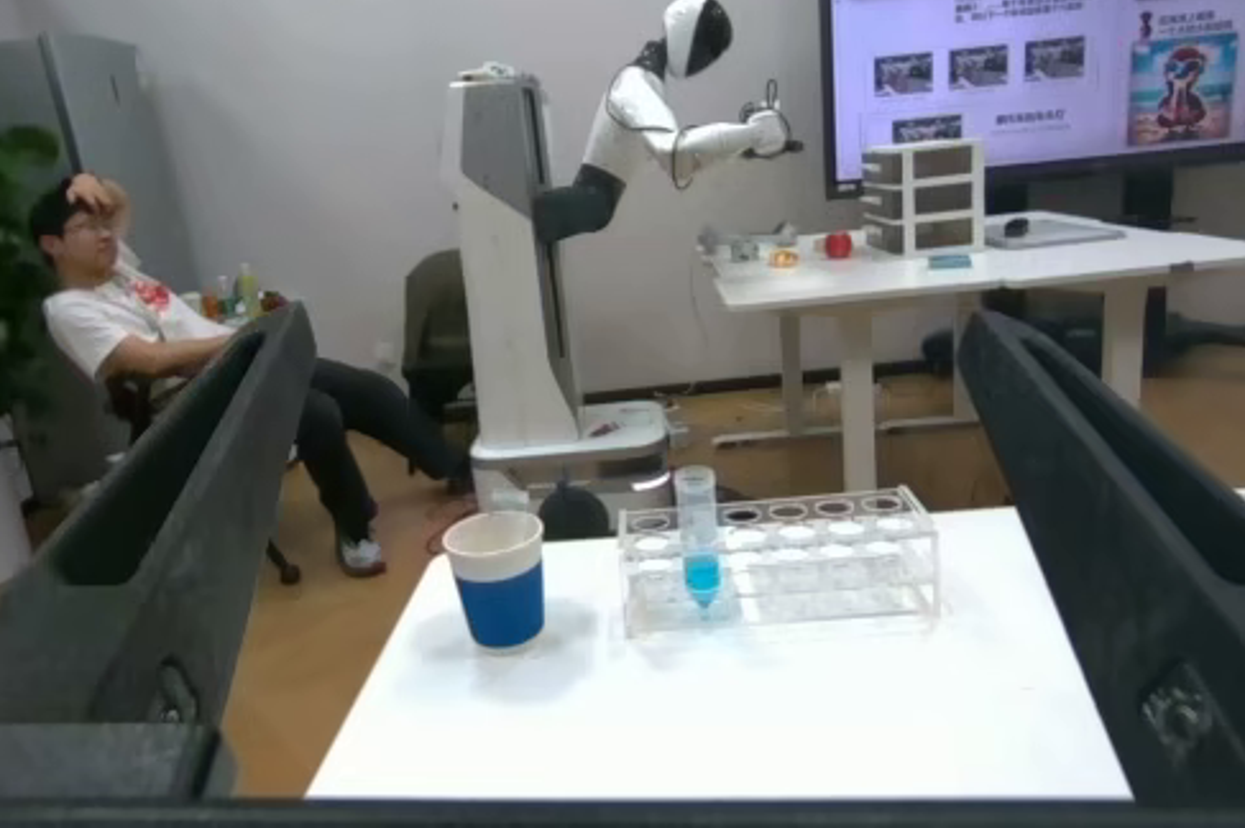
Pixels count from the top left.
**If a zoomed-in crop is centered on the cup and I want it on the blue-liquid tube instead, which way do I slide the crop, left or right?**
Right.

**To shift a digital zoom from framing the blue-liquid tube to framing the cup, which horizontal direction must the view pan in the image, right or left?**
Left.

